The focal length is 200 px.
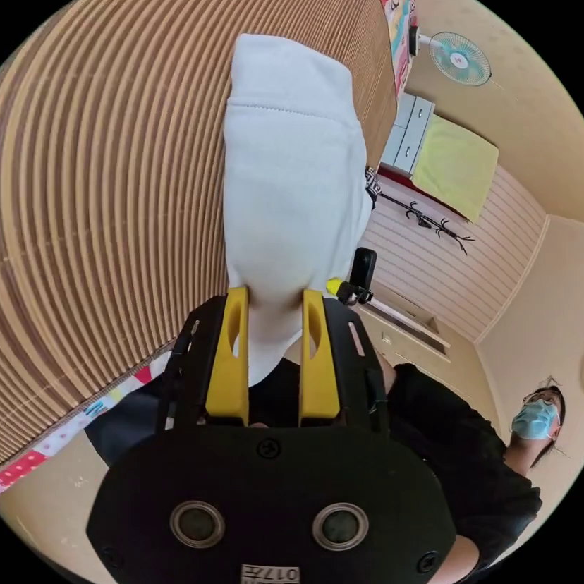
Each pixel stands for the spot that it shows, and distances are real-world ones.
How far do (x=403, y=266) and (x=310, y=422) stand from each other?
97.90 inches

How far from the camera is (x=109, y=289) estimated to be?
0.096 m

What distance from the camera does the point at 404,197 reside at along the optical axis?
175.4 cm

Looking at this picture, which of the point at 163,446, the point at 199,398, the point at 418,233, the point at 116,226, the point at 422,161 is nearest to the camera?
the point at 163,446

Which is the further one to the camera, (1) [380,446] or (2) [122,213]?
(2) [122,213]

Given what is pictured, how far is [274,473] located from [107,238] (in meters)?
0.138

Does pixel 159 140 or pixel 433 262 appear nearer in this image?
pixel 159 140

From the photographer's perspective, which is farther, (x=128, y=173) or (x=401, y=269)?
(x=401, y=269)

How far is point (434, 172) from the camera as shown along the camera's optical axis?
136.9cm

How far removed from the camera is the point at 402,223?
1.926m

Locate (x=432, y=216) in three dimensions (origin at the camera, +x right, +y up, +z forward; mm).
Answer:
(1484, 780, 1711)

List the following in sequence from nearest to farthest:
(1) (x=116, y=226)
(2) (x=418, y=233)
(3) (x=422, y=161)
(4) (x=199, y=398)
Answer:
1. (4) (x=199, y=398)
2. (1) (x=116, y=226)
3. (3) (x=422, y=161)
4. (2) (x=418, y=233)

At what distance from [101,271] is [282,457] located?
136mm

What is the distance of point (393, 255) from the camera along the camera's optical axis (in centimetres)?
214.5

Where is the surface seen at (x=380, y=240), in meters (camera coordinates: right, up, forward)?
(1.025, 0.585, 2.136)

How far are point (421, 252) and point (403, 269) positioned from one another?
0.287m

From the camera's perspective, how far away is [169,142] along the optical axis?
0.287ft

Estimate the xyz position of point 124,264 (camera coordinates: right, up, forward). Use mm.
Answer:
(-109, 19, 101)

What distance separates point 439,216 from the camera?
5.492ft

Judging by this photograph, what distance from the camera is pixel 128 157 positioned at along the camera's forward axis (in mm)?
70

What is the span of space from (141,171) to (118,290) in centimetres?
7.9

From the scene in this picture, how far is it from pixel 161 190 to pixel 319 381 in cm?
14.2

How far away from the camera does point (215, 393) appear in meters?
0.064
